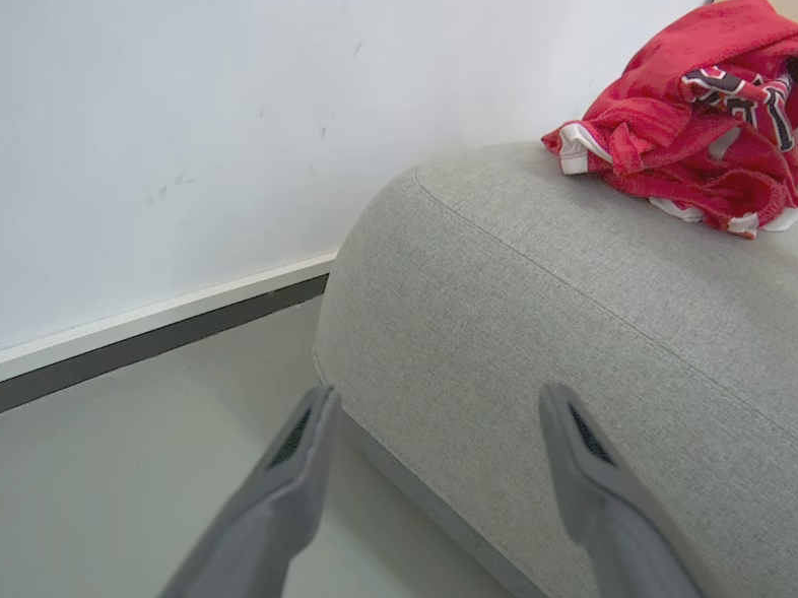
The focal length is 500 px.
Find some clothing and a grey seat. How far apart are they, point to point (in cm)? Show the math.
Clothing: at (699, 137), depth ≈ 35.3 cm
Grey seat: at (762, 357), depth ≈ 31.2 cm
Gap in the image plane ≈ 16.1 cm
Depth gap = 35.3 - 31.2 = 4.1 cm
Straight-line distance = √(gap in the image plane² + depth gap²) = √(16.1² + 4.1²) = 16.6 cm
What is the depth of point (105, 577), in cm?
40.8
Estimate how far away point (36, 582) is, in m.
0.387
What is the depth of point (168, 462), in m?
0.501
